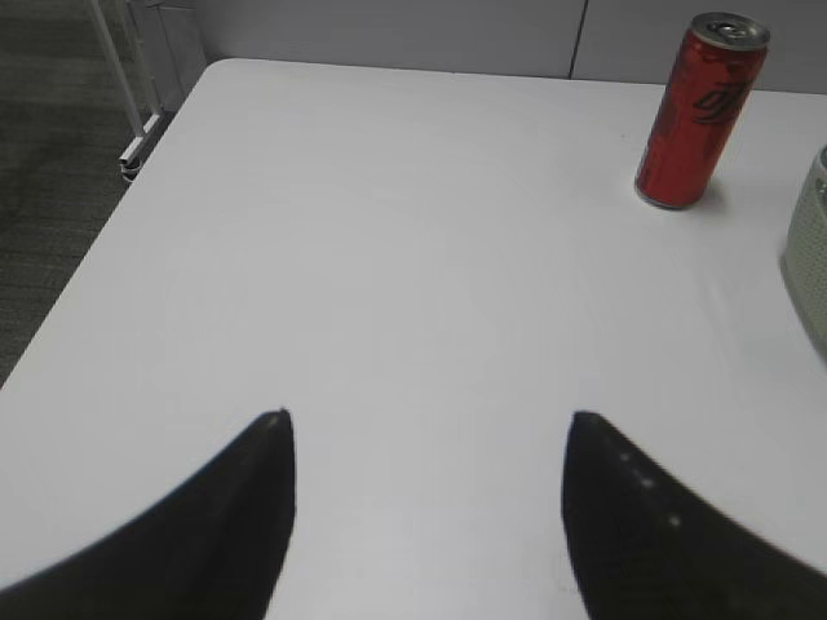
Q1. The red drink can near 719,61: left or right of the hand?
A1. right

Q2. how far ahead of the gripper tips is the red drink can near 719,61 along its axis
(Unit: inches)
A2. 14.3

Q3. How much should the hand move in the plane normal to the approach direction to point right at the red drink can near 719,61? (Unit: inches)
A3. right 7.9 and up 2.6

